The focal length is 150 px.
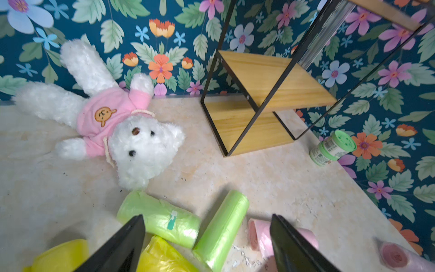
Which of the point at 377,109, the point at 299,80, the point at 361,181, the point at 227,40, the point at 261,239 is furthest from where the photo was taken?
the point at 361,181

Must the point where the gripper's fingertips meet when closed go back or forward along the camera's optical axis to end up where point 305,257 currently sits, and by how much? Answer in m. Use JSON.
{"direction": "back", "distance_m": 0.029}

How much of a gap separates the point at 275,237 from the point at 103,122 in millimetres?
321

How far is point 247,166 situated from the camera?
427 millimetres

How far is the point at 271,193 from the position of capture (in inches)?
15.67

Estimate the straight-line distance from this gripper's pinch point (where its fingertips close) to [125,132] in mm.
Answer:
226

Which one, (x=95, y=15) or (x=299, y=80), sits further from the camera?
(x=299, y=80)

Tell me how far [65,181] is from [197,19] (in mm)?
454

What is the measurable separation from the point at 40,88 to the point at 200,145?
1.131ft

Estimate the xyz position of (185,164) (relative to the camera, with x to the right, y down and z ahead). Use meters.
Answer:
(-0.060, 0.064, 0.376)

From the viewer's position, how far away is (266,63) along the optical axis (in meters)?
0.421

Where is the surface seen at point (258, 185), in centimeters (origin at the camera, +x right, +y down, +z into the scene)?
(12.8, 12.0, 40.1)

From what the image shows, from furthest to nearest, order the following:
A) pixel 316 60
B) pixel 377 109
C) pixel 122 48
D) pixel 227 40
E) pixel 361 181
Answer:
pixel 316 60 > pixel 361 181 > pixel 377 109 > pixel 227 40 > pixel 122 48

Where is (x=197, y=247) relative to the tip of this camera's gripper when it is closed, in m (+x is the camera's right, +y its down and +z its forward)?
(-0.021, 0.126, 0.165)

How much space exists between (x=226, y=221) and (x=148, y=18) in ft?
1.490

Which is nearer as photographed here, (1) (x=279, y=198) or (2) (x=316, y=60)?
(1) (x=279, y=198)

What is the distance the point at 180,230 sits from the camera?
0.252 metres

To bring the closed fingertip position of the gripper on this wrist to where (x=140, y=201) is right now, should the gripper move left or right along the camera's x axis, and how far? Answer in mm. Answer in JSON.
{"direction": "left", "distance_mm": 118}

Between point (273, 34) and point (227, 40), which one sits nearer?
point (227, 40)

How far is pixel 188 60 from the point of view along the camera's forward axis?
0.473 meters

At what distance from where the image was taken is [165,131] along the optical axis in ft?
1.018

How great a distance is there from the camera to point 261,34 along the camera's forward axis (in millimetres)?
507

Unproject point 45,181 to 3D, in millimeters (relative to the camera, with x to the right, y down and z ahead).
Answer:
(-300, 75, 276)

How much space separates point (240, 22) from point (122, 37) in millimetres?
329

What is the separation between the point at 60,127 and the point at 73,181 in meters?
0.134

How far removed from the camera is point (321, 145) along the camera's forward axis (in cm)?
49.5

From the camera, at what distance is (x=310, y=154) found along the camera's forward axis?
52.9 cm
